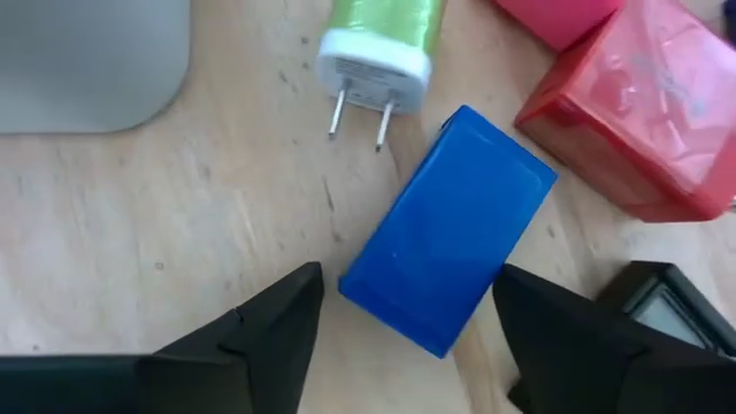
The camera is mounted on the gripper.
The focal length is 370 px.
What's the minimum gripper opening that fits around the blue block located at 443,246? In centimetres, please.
~3.2 centimetres.
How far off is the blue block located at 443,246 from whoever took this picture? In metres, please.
~0.093 metres.
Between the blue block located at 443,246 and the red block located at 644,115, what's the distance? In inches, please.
~2.4 inches.
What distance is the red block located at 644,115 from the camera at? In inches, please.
~3.7 inches.
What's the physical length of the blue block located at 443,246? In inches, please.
~2.3 inches.
